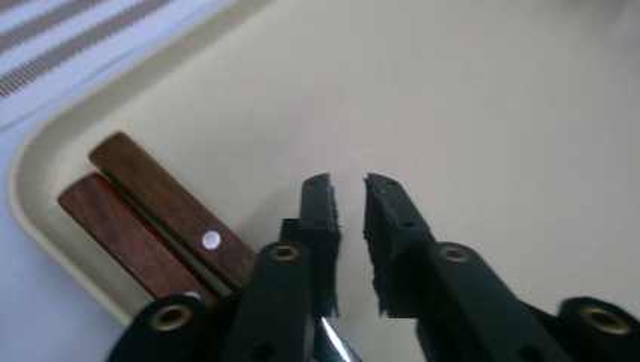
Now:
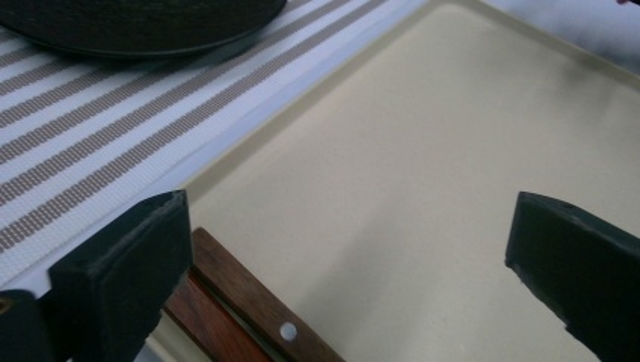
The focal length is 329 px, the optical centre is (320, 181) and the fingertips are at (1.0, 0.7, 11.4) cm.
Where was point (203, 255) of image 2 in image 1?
[120, 160]
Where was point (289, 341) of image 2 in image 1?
[210, 250]
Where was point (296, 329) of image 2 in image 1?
[220, 238]
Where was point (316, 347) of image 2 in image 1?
[242, 257]
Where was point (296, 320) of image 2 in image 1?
[222, 229]
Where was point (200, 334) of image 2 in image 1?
[111, 242]
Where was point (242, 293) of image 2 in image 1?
[161, 200]
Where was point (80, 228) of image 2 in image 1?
out of view
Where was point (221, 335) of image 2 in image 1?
[135, 244]
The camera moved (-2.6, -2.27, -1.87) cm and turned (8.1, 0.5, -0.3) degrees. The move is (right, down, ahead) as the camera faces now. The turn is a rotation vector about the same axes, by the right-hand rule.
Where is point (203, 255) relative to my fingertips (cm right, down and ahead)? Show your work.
Match in image 1: (120, 160)
Lens distortion: small
With the camera's turn undone = (120, 160) rotated by (-8.1, -0.5, 0.3) degrees = (116, 206)
Shift in x = 116 − 203 = -87 px
Pixels from centre = 116 − 320 = -204 px
Depth = (focal length × move right − pixels from centre × move ahead) / shift = (329 × (-2.6) − (-204) × (-1.87)) / (-87) = (-855.4 − 381.48) / (-87) = -1236.88 / (-87) = 14.2 cm
Right of the camera = (x − centre x) × depth / focal length = (203 − 320) × 14.2 / 329 = -5.0 cm
Down from the camera = (y − centre y) × depth / focal length = (255 − 181) × 14.2 / 329 = 3.2 cm
From the fingertips = (right, down, depth) − fingertips = (-5.0, 3.2, 14.2) − (1.0, 0.7, 11.4) = (-6.0, 2.5, 2.8) cm
Between the fingers? no
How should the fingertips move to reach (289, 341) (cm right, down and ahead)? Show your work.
Match in image 1: (210, 250)
Lens distortion: small
With the camera's turn undone = (210, 250) rotated by (-8.1, -0.5, 0.3) degrees = (202, 300)
Shift in x = 202 − 289 = -87 px
Pixels from centre = 202 − 320 = -118 px
Depth = (focal length × move right − pixels from centre × move ahead) / shift = (329 × (-2.6) − (-118) × (-1.87)) / (-87) = (-855.4 − 220.66) / (-87) = -1076.06 / (-87) = 12.4 cm
Right of the camera = (x − centre x) × depth / focal length = (289 − 320) × 12.4 / 329 = -1.2 cm
Down from the camera = (y − centre y) × depth / focal length = (341 − 181) × 12.4 / 329 = 6.0 cm
From the fingertips = (right, down, depth) − fingertips = (-1.2, 6.0, 12.4) − (1.0, 0.7, 11.4) = (-2.2, 5.3, 1.0) cm
Between the fingers? no
